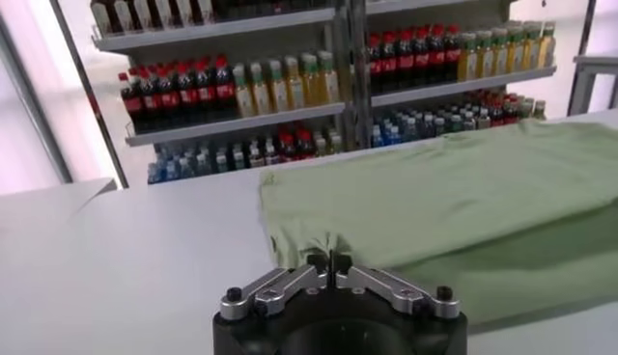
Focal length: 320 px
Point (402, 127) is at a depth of 1.45 m.
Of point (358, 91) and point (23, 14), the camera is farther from point (23, 14).
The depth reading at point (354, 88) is 1.24 m.
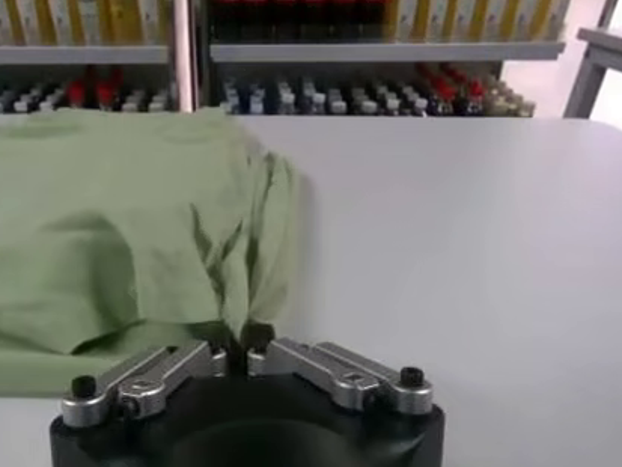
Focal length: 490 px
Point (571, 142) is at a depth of 0.47 m.
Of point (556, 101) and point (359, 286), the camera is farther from point (556, 101).
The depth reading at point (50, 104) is 1.24 m.
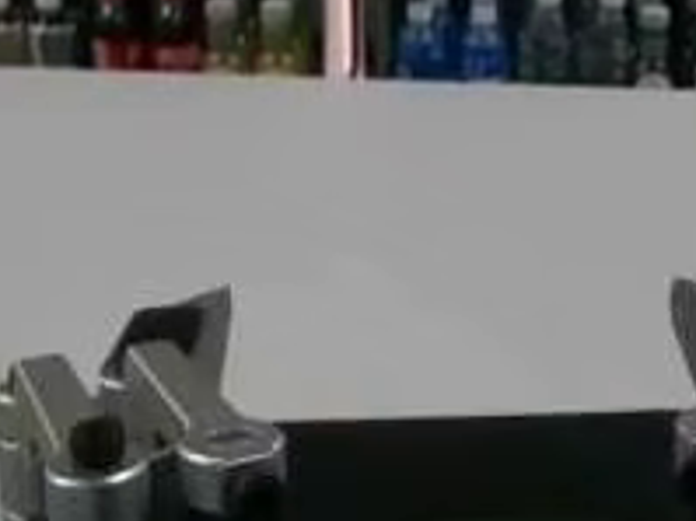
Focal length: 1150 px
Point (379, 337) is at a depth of 0.42 m.
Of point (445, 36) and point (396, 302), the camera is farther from point (445, 36).
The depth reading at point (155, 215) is 0.50 m.
